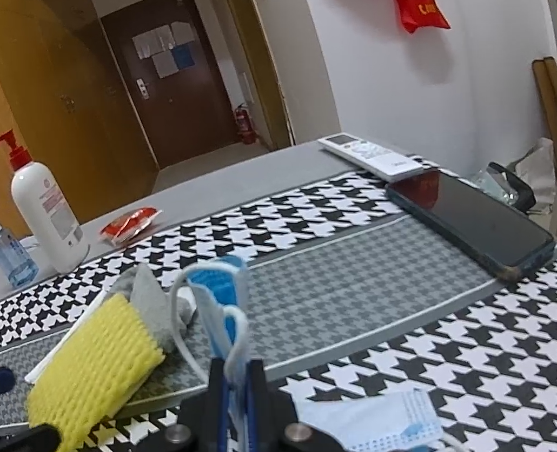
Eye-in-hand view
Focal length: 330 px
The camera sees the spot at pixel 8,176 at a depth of 1.130 meters.
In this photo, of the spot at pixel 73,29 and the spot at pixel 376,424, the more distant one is the spot at pixel 73,29.
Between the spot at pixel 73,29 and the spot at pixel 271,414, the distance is 3.046 meters.
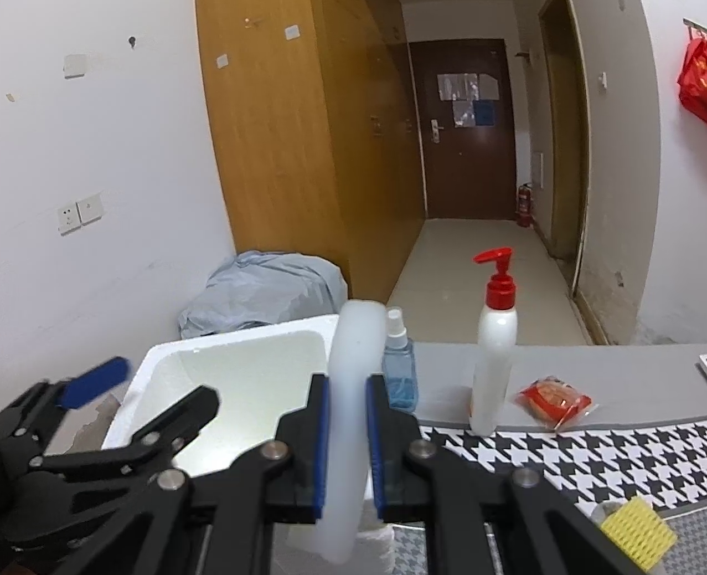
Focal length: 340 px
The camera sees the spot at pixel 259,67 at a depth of 1.176 meters.
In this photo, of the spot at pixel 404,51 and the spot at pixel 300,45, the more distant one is the spot at pixel 404,51.
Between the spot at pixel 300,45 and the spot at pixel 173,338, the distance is 1.300 meters.
